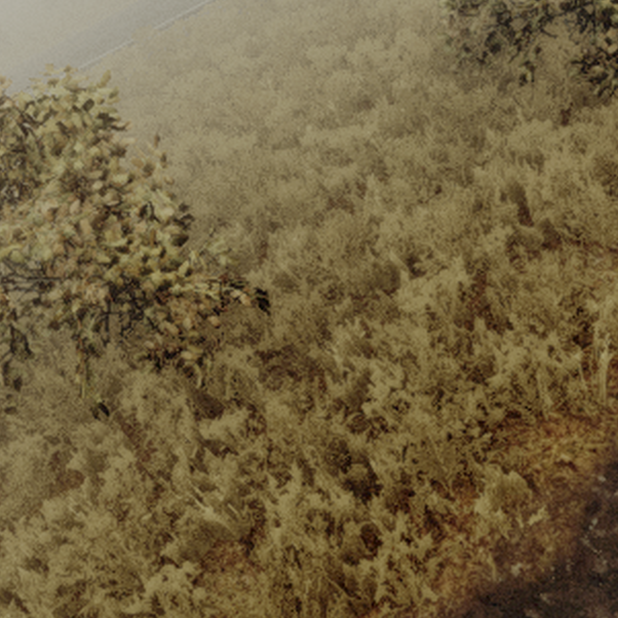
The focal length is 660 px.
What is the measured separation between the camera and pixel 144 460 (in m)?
5.23

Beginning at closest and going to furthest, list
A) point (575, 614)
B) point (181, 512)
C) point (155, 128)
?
1. point (575, 614)
2. point (181, 512)
3. point (155, 128)

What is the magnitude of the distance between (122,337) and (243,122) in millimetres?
3874

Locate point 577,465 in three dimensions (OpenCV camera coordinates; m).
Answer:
(1.41, 0.79, 4.07)

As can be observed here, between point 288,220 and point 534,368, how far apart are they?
3.14 meters

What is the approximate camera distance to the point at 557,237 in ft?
17.9

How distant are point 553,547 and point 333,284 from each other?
2.64 metres

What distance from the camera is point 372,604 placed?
388cm

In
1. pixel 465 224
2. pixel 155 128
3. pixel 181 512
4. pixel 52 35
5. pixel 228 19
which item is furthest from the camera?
pixel 52 35

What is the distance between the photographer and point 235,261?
6.19 metres

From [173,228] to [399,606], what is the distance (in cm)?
255

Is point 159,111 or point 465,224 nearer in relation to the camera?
point 465,224

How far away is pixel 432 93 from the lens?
7.33 meters

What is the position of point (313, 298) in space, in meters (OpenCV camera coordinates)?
(0.00, -0.11, 4.96)

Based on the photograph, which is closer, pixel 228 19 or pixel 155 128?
pixel 155 128

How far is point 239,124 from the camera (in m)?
8.56

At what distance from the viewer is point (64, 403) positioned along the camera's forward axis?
5.44 metres

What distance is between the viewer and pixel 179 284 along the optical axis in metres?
4.68

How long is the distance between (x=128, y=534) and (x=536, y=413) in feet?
8.41

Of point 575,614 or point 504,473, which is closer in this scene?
point 575,614

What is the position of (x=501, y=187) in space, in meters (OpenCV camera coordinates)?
(1.55, -1.05, 5.69)

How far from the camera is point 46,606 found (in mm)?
4203

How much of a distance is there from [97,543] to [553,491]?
2.56m
